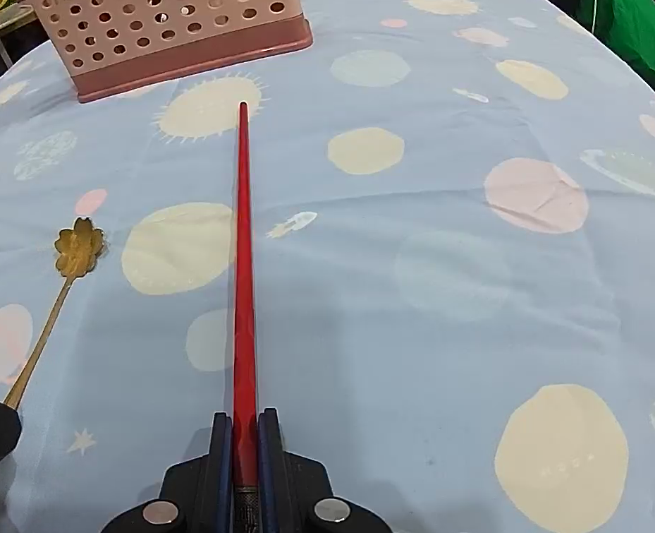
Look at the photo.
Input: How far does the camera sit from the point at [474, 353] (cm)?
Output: 13.1 cm, roughly.
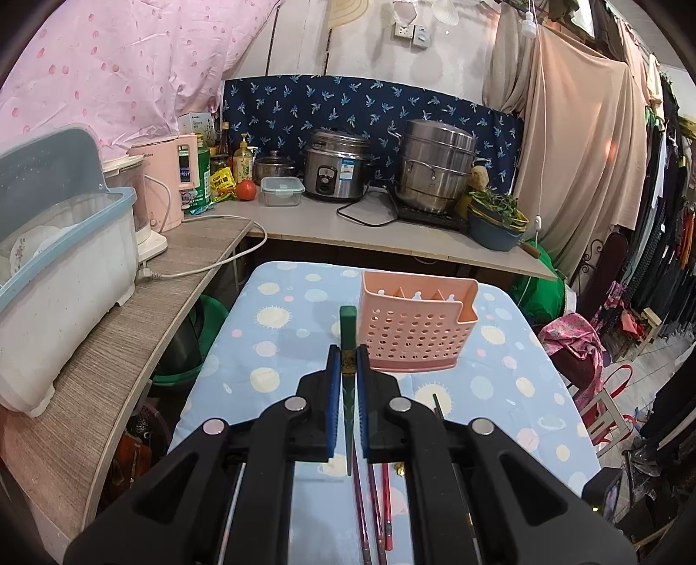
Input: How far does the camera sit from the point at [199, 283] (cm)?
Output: 42.7 cm, roughly.
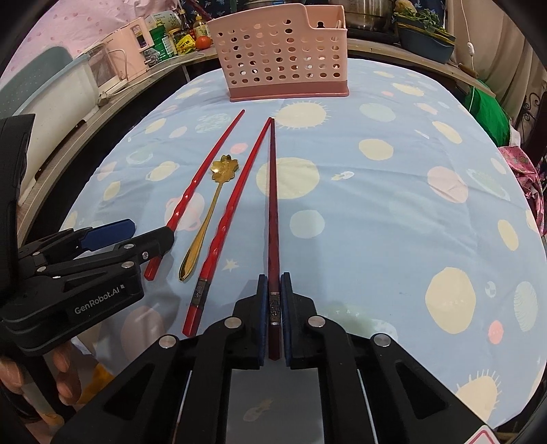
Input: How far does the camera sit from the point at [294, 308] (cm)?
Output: 8.8 cm, roughly.
